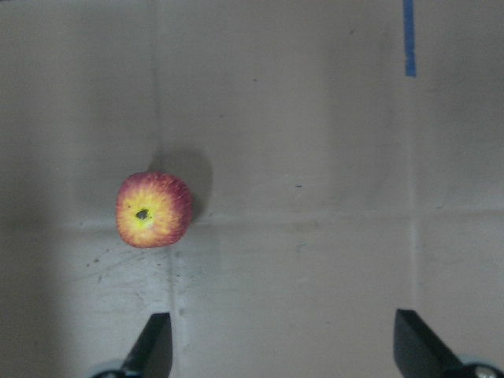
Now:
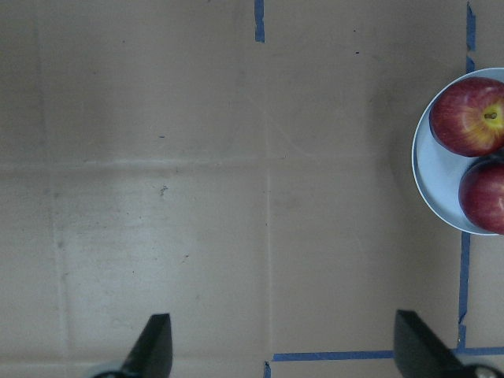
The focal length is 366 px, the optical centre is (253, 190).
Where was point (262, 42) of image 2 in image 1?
[413, 76]
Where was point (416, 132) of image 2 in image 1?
out of view
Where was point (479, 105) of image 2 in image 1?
out of view
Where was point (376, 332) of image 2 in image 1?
out of view
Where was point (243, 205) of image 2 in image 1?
[394, 262]
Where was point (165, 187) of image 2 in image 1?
[303, 244]
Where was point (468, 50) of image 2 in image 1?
out of view
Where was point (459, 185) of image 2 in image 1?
out of view
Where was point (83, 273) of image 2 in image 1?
[206, 345]
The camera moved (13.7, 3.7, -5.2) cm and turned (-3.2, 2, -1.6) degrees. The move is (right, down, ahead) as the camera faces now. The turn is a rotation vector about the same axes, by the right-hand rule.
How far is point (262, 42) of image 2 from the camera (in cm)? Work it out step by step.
In image 1: (413, 76)
Lens distortion: small
Corrected for the turn = (413, 76) rotated by (3.2, -2, 1.6) degrees = (404, 59)
Disparity in x = 404 - 262 = 142 px
Pixels from centre = 404 - 253 = 151 px
Depth = (focal length * move right - pixels from centre * move ahead) / disparity = (366 * 13.7 - 151 * (-5.2)) / 142 = (5014.2 - (-785.2)) / 142 = 5799.4 / 142 = 40.8 cm
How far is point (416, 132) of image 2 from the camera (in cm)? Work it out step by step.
In image 1: out of view, so can't triangulate
Depth by eye: about 40.1 cm
